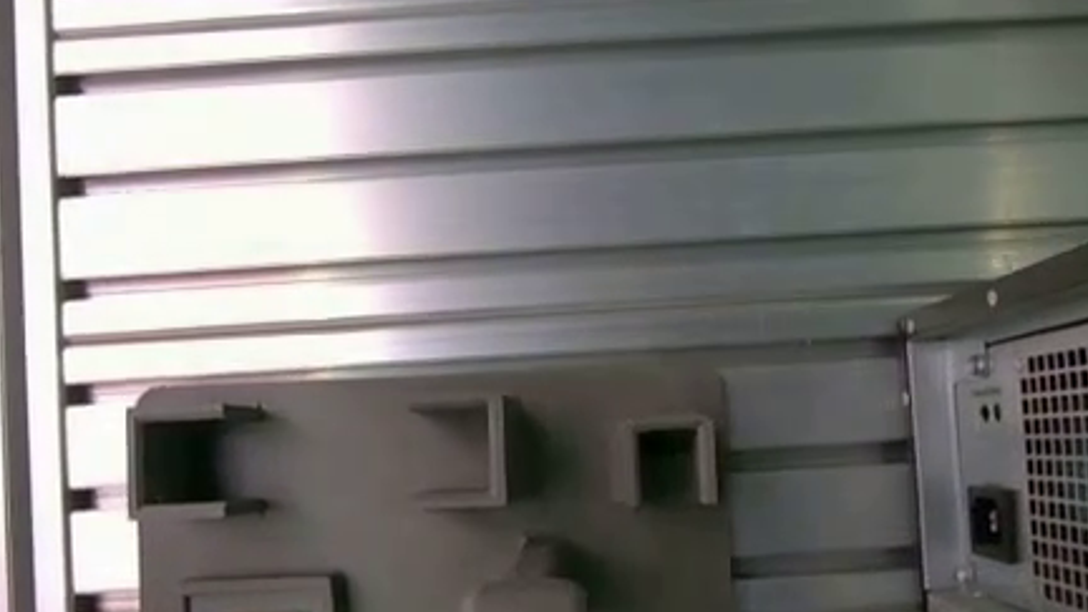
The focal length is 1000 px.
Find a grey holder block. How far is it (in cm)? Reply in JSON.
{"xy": [666, 464], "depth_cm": 35.8}
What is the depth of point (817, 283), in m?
0.377
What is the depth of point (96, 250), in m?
0.379
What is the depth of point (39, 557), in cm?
37.5
